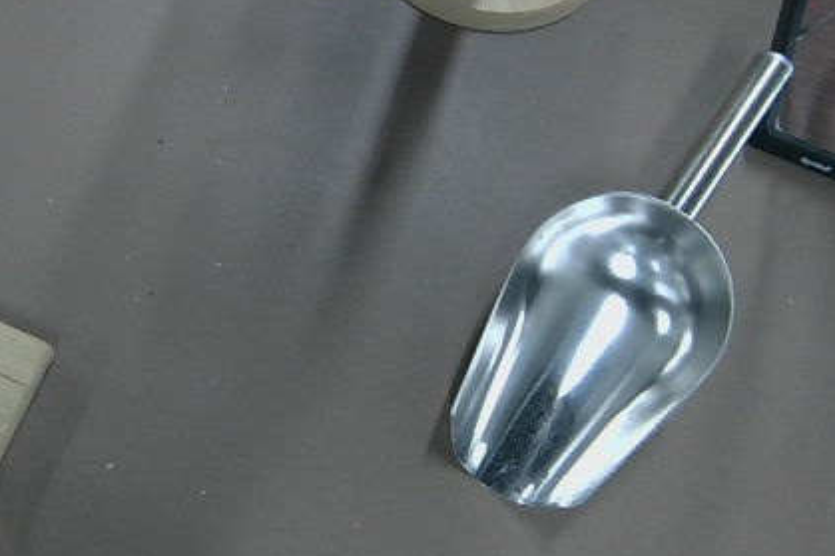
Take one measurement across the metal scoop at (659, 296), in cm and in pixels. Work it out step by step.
Physical size ≈ 9.2 cm
Opposite edges: (570, 207), (718, 355)
Size in pixels = √((718 - 570)² + (355 - 207)²) = 209 px
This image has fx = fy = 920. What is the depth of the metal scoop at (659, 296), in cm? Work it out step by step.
Distance = focal length · physical size / size in pixels = 920 · 9.2 / 209 = 40.5 cm
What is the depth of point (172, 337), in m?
0.43
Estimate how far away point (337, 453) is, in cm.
41.8
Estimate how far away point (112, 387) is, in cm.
41.8
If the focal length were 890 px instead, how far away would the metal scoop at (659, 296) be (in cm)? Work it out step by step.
Distance = focal length · physical size / size in pixels = 890 · 9.2 / 209 = 39.2 cm
